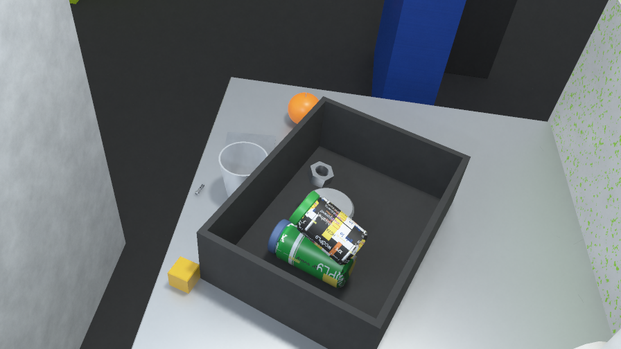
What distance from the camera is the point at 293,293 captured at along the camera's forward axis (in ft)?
2.644

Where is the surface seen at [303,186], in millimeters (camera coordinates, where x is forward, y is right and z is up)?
(1083, -14, -23)

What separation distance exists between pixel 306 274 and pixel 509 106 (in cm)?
190.4

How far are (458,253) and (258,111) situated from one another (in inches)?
20.46

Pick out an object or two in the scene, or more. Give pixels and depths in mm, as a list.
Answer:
- cup [239,163]: 1056 mm
- block [184,274]: 882 mm
- jar [307,255]: 902 mm

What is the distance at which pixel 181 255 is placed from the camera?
951 mm

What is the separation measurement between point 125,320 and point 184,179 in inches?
23.12

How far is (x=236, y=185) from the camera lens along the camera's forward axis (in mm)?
998

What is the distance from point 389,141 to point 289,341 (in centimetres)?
41.9

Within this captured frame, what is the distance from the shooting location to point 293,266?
3.121 feet

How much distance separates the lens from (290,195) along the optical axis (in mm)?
1063

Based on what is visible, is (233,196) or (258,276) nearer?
(258,276)

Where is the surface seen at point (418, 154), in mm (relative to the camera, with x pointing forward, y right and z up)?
(1050, 201, 38)

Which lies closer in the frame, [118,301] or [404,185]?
[404,185]

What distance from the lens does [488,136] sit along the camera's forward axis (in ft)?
4.074

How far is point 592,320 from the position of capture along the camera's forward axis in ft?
3.059

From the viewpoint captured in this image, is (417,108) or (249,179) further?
(417,108)

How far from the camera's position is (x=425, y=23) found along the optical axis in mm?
1767
